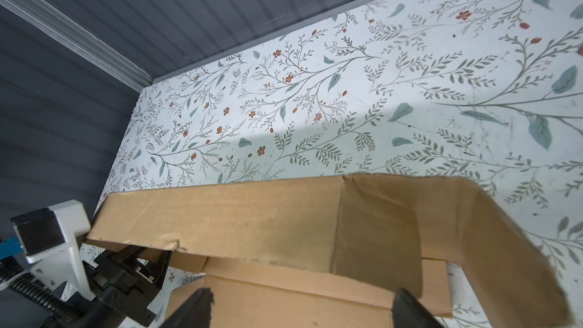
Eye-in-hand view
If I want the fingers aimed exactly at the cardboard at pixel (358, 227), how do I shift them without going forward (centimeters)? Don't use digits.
right: three centimetres; up: one centimetre
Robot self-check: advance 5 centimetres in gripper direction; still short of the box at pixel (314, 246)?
no
